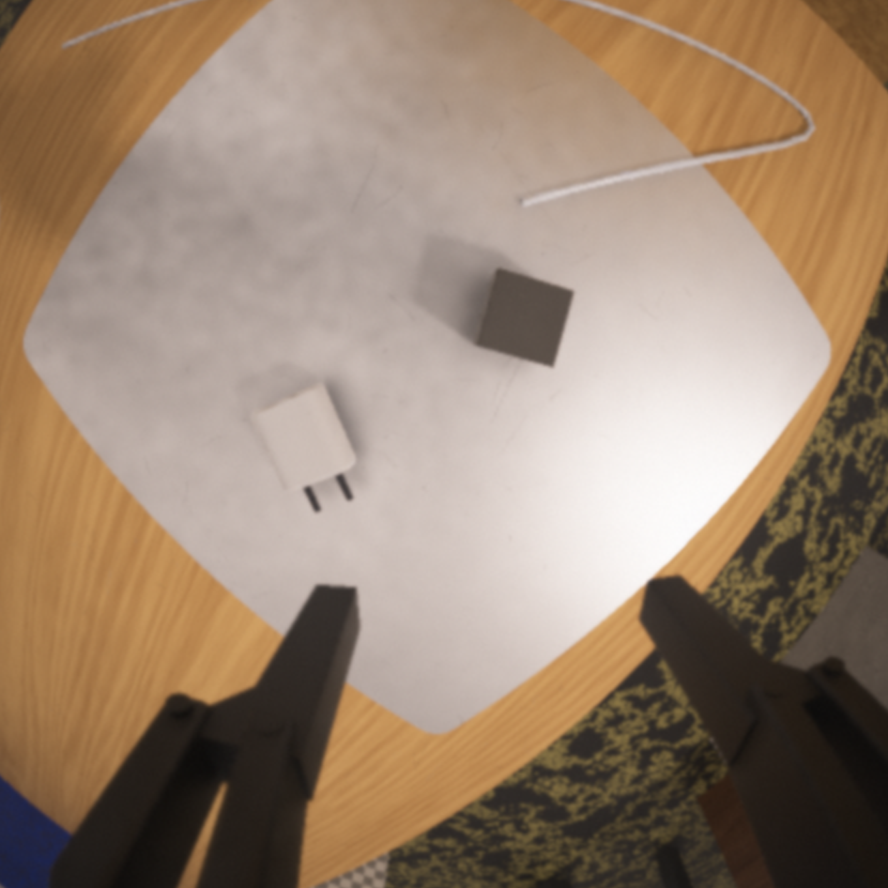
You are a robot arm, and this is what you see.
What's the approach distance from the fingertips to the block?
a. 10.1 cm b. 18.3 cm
a
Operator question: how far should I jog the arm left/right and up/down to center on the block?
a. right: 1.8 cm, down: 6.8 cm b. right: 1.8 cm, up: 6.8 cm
b
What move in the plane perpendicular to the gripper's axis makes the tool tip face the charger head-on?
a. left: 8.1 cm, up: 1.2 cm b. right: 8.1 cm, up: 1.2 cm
a
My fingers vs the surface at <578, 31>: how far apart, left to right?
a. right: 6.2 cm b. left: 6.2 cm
a
